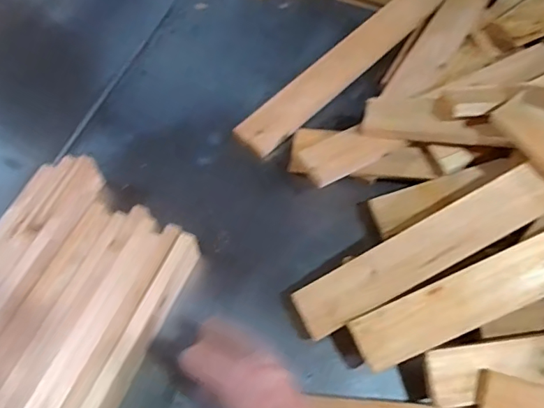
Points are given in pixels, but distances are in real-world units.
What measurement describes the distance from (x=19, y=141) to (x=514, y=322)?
32.29 inches

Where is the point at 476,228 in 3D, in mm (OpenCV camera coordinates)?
(266, 32, 616)

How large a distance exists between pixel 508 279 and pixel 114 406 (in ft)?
1.673

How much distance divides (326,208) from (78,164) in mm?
382

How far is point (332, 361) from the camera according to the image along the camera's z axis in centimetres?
64.8

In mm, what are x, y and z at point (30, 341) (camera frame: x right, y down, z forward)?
(-290, 165, 574)

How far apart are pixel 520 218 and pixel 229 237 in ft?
1.302

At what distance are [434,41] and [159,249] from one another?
62.8cm

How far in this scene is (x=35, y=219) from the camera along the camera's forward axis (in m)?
0.650

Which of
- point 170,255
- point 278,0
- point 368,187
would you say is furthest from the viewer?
point 278,0

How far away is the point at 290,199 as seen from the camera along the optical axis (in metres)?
0.769

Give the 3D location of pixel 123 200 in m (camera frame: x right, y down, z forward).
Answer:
(-0.234, -0.006, 0.755)

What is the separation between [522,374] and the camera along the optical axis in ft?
1.904

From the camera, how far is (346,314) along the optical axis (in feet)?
2.016

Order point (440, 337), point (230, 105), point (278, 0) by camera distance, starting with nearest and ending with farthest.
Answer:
1. point (440, 337)
2. point (230, 105)
3. point (278, 0)

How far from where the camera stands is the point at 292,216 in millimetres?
761

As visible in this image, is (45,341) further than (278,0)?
No

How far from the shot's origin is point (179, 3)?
0.978m

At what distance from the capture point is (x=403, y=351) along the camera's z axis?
57.7 centimetres

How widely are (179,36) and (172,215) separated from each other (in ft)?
1.275

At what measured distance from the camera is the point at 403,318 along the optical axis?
58.3 centimetres

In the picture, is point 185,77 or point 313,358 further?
point 185,77

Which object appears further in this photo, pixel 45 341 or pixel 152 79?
pixel 152 79
